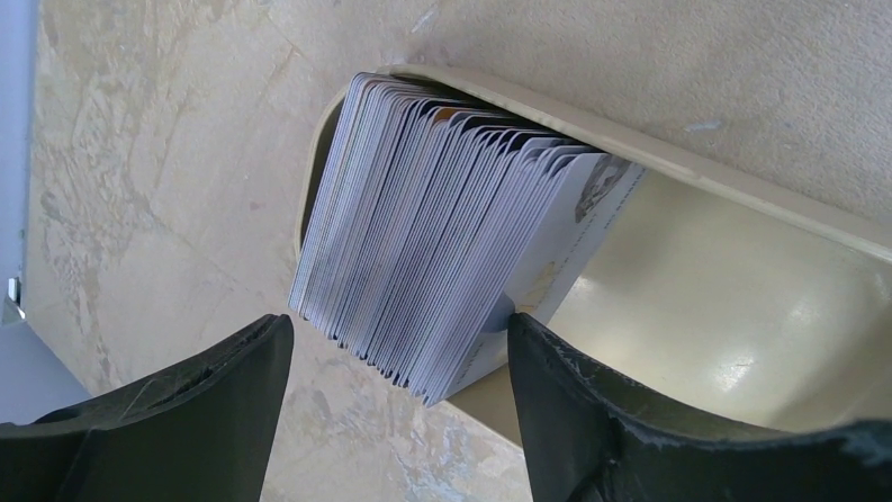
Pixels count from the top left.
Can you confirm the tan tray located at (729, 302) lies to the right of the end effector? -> Yes
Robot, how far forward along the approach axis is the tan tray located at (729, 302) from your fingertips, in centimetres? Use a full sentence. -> Projected onto the approach axis, the distance from the fingertips to the tan tray located at (729, 302) comes to 0.8 cm.
